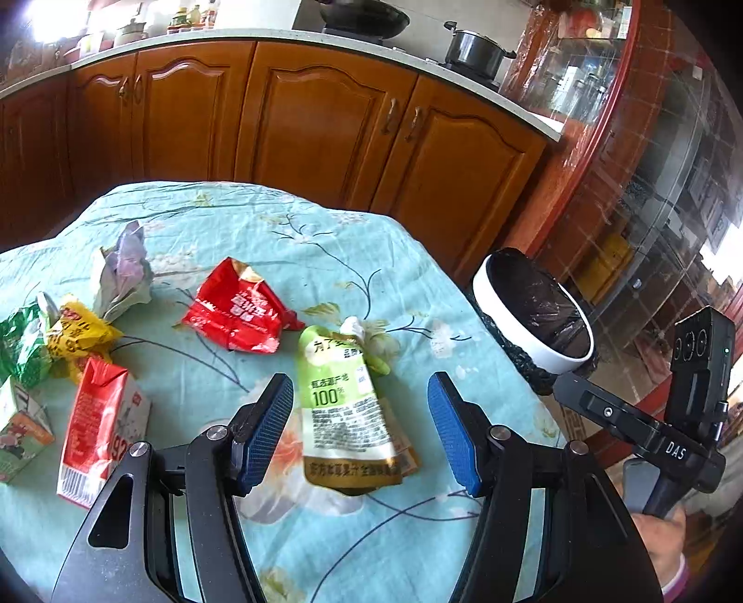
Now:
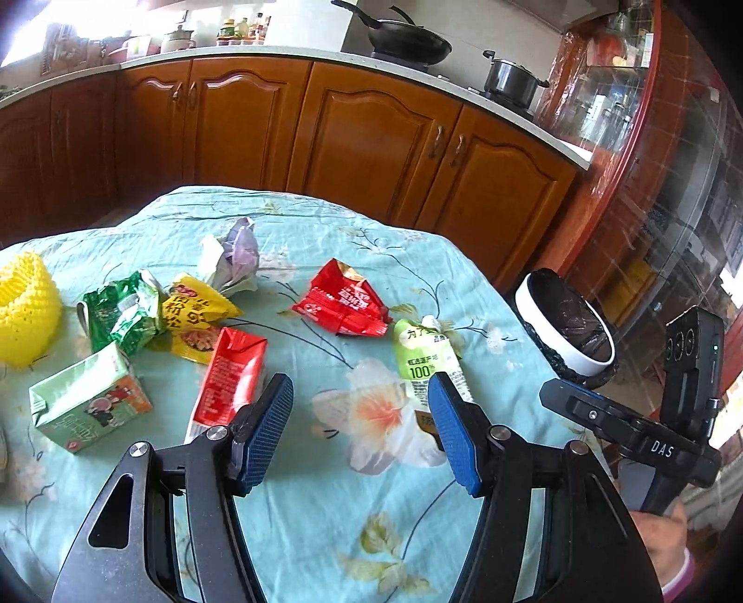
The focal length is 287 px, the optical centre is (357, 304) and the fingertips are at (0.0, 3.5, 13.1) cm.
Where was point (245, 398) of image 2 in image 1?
[106, 438]
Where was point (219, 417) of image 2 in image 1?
[84, 460]
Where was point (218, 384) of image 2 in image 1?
[82, 424]
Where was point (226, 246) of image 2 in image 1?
[113, 257]
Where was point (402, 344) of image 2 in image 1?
[308, 359]
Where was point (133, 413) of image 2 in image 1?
[39, 445]
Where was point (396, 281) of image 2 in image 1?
[319, 274]
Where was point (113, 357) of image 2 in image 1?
[8, 394]
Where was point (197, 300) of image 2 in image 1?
[79, 324]
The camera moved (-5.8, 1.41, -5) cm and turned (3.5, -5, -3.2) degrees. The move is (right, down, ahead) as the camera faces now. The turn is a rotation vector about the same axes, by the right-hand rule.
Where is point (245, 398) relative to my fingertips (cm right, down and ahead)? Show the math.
Match in image 1: (106, 438)
Lens distortion: too large to triangulate
Estimated depth: about 14.3 cm
Right of the camera: about -6.2 cm
Down from the camera: about 5.1 cm
From the fingertips = (right, down, depth) - fingertips = (-6.2, 5.1, 14.3) - (0.0, 3.5, 13.1) = (-6.2, 1.6, 1.2) cm
Between the fingers? no
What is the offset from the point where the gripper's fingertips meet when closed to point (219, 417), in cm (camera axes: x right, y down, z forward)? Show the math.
Match in image 1: (84, 460)
Lens distortion: too large to triangulate
Estimated depth: about 13.2 cm
Right of the camera: about -7.4 cm
Down from the camera: about 6.0 cm
From the fingertips = (right, down, depth) - fingertips = (-7.4, 6.0, 13.2) - (0.0, 3.5, 13.1) = (-7.4, 2.5, 0.1) cm
Between the fingers? no
